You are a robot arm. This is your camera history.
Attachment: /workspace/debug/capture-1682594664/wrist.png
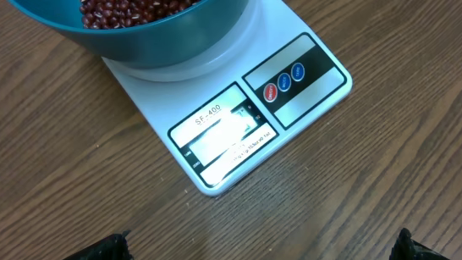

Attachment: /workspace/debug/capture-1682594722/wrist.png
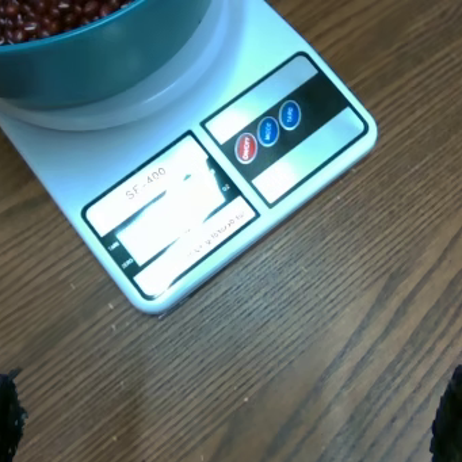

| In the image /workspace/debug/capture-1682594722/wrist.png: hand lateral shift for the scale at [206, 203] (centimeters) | left by 1.4 |
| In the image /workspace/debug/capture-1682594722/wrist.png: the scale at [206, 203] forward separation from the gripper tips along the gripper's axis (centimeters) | 12.9 |
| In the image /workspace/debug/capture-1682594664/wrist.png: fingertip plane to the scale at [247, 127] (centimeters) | 12.9 |
